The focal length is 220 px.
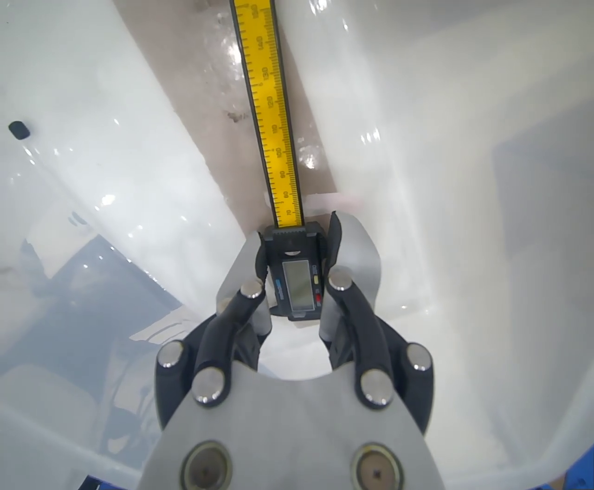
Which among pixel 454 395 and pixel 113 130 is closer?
pixel 113 130

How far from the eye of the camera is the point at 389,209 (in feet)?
0.376

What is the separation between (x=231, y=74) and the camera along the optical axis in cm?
8.7

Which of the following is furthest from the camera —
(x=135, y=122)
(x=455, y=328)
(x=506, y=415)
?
(x=506, y=415)

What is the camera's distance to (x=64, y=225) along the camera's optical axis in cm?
12.8

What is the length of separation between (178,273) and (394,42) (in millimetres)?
164

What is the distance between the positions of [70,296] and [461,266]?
280 millimetres

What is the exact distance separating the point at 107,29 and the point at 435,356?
0.951ft

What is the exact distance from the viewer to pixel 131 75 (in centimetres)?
8.8

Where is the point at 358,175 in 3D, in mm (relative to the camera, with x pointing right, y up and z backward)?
(30, 29, -106)

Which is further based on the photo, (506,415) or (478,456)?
(478,456)

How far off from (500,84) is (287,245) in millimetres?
116

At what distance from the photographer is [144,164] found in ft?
0.354

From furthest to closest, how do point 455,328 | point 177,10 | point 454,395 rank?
1. point 454,395
2. point 455,328
3. point 177,10

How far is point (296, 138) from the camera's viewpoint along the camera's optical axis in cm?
9.9

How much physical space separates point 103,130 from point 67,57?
0.032 metres

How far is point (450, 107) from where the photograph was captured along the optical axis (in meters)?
0.090

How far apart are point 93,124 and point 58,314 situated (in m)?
0.178

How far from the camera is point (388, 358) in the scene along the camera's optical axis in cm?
6.2

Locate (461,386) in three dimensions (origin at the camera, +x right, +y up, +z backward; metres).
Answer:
(0.167, -0.152, -0.213)

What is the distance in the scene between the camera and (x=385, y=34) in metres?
0.078

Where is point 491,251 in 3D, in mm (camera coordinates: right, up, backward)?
(114, -9, -125)

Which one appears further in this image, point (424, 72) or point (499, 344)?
point (499, 344)
